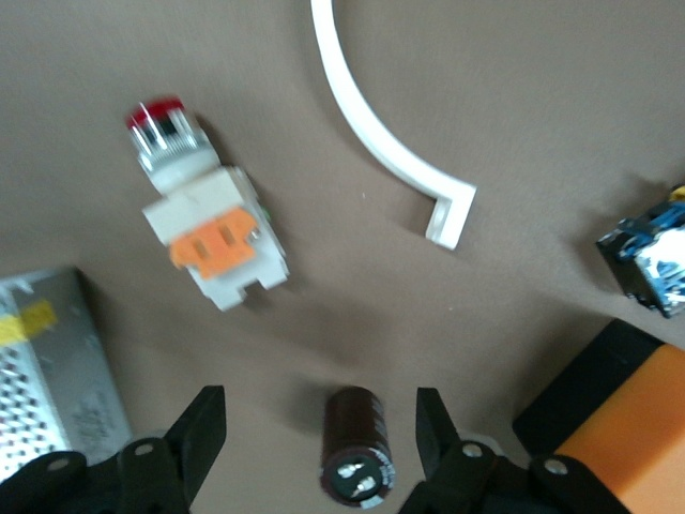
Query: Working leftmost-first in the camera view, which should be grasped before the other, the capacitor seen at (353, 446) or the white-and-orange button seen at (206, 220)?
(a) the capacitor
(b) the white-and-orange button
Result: b
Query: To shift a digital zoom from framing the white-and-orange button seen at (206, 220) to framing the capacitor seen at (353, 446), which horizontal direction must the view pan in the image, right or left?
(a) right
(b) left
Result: a
